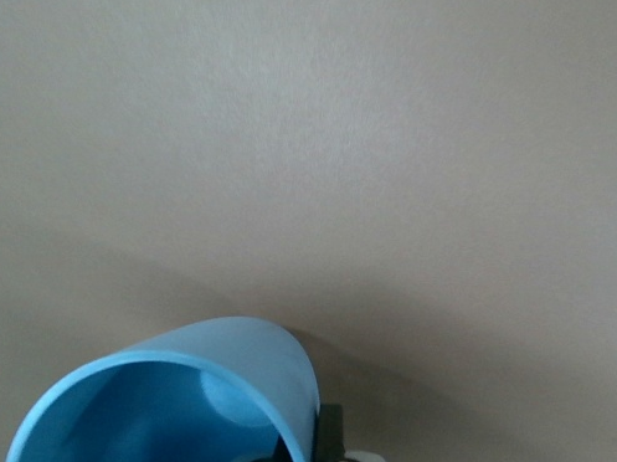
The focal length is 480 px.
Along the viewing direction, how far away is point <212, 316>?
Answer:
260 mm
How far off is point <3, 399> from point <212, 316>?
Answer:
123 mm
Estimate the distance between the camera and point <237, 86>.
Answer:
248 mm
Are the camera and point <3, 399> less than 210 mm apart?
Answer:
no
Estimate, in the real 3D scene, the distance from point <601, 311> to point <237, 86>.
Answer:
228 mm
Could you check if point <287, 175> is closer to the camera than 100 mm?
Answer:
no
Find the distance between point <209, 75> and the camera.
Answer:
248 mm
